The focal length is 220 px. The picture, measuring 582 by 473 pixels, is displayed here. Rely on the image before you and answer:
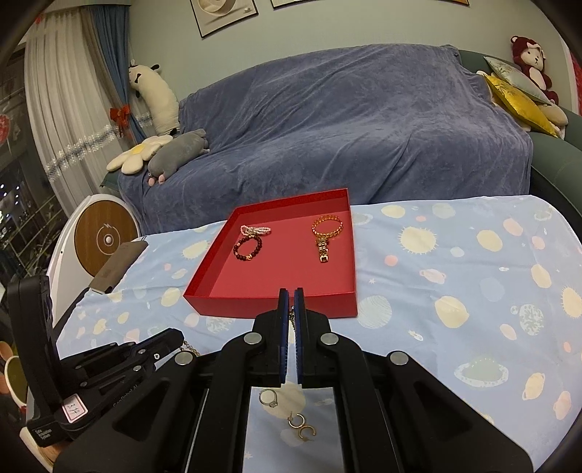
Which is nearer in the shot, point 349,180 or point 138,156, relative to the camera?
point 349,180

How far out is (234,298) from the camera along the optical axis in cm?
26.7

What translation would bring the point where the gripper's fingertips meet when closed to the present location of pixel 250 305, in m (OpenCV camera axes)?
(-0.052, 0.050, 0.140)

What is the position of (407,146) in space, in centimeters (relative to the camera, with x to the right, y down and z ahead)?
(43.9, -33.8, 71.8)

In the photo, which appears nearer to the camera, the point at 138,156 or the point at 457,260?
the point at 457,260

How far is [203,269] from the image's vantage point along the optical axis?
350 millimetres

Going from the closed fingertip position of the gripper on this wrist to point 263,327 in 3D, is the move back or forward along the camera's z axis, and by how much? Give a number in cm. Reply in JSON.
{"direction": "back", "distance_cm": 3.9}

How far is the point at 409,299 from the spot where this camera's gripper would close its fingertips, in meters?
0.196

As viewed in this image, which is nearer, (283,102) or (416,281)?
(416,281)

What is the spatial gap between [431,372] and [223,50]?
6.504 feet

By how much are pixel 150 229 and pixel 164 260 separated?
913mm

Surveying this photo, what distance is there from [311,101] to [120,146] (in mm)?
1468

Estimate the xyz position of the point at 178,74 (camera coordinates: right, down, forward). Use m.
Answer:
(-0.955, -1.369, 1.347)

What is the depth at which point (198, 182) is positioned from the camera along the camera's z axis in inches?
38.90

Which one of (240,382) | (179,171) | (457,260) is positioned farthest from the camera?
(179,171)

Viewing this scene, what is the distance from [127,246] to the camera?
0.574 meters

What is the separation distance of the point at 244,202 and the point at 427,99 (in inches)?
43.07

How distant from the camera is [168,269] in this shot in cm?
43.7

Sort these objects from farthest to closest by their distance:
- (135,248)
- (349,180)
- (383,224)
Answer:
(349,180), (135,248), (383,224)

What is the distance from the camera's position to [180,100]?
58.44 inches

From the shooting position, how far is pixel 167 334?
166mm

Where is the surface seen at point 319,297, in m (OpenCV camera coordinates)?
(0.031, 0.067, 0.236)

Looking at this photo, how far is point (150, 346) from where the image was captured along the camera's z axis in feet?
0.472

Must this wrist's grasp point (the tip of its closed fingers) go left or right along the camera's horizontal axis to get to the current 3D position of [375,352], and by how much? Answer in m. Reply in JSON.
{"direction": "right", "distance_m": 0.092}

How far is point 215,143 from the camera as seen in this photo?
135.2 cm

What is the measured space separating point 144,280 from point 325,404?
0.452 metres

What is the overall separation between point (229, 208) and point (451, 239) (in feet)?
2.947
